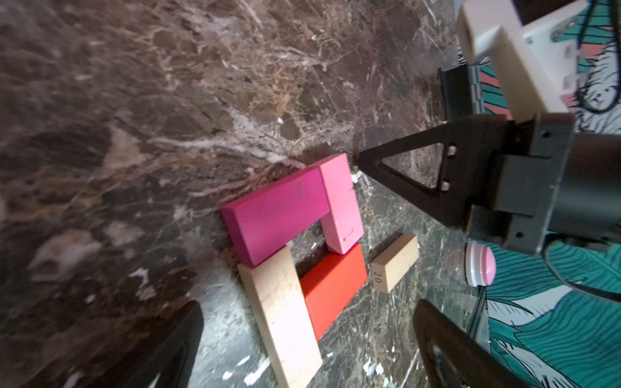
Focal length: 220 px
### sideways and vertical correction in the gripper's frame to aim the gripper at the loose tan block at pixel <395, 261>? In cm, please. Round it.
right 8 cm / down 6 cm

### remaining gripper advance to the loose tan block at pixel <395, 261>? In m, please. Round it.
0.09 m

